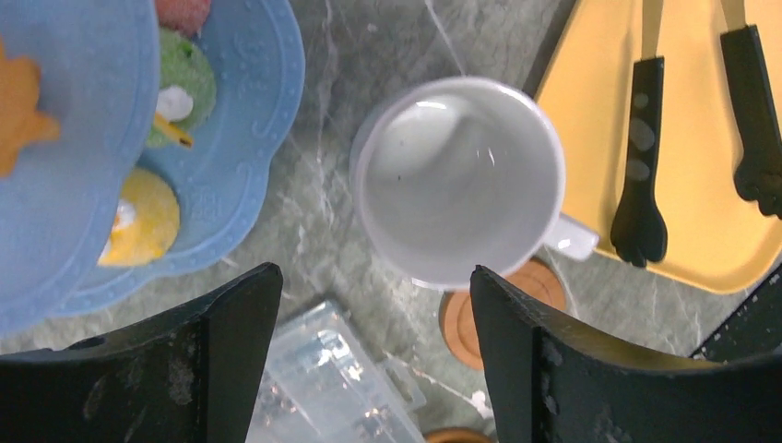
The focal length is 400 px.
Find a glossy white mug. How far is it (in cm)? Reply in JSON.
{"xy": [458, 179], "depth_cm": 23.1}
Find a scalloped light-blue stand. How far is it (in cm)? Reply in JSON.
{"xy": [267, 111], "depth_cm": 21.2}
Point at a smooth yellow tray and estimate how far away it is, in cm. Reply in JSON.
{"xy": [701, 231], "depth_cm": 28.3}
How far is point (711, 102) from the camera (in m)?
0.255
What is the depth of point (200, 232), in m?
0.225
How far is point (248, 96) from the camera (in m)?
0.213
